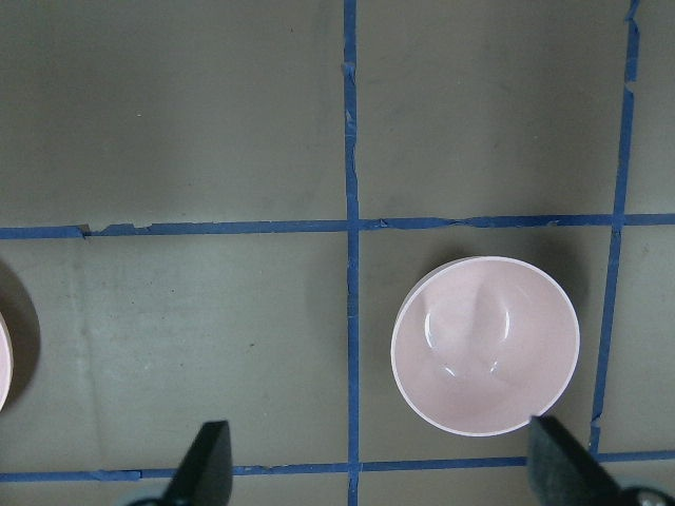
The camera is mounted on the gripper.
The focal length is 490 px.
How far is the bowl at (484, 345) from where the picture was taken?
17.5 in
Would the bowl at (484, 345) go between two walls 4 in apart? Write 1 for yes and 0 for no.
0
